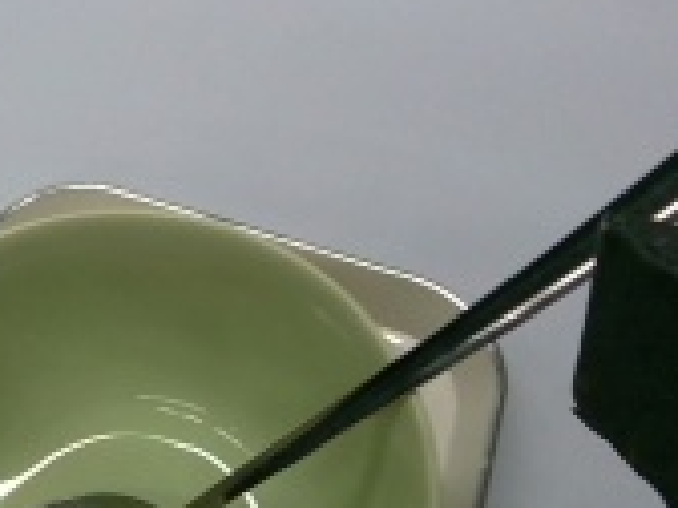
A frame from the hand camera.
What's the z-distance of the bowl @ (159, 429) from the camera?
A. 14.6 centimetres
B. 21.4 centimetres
B.
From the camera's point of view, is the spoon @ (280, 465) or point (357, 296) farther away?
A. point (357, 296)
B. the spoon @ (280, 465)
A.
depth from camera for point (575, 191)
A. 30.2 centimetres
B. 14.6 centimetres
A.
